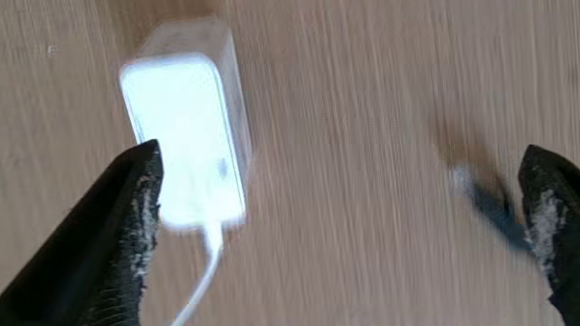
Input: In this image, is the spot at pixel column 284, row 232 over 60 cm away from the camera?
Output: No.
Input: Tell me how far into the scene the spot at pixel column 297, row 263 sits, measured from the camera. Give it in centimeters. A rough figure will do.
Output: Around 24 cm.
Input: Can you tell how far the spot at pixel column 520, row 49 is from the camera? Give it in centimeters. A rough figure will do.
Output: Around 21 cm.
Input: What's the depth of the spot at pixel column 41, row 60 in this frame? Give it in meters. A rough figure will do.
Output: Around 0.22 m.
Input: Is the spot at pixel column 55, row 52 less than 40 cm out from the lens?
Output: Yes.
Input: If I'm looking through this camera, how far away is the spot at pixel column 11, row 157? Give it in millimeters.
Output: Around 233 mm.
